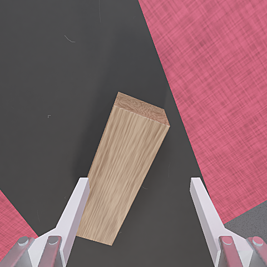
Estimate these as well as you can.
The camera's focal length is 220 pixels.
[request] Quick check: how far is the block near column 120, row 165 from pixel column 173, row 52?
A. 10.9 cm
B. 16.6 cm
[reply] A
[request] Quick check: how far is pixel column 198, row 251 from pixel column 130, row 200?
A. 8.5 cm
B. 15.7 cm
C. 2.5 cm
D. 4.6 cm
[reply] B
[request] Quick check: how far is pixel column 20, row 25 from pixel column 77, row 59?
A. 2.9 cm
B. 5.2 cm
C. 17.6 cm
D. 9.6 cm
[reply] B
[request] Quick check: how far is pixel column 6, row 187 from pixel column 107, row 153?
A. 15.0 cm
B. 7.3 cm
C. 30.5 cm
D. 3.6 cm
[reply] A
